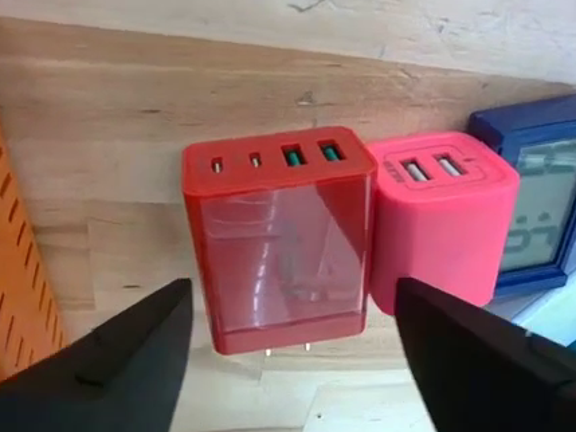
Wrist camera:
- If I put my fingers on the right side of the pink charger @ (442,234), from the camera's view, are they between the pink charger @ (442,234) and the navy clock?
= yes
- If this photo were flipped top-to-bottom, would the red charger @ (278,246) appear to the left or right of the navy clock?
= left
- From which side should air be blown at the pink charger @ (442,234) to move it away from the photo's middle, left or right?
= left
